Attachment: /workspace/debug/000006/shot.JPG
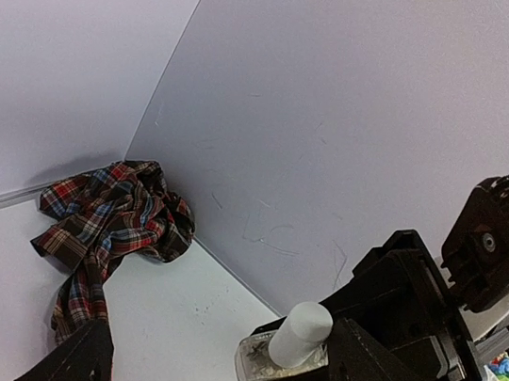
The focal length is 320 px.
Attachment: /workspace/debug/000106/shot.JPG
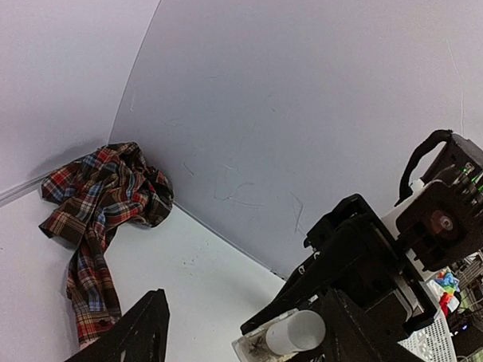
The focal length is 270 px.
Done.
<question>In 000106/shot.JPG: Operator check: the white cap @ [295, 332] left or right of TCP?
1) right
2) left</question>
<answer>1)</answer>
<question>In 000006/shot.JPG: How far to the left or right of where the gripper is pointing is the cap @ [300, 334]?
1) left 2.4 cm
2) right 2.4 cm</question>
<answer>2)</answer>
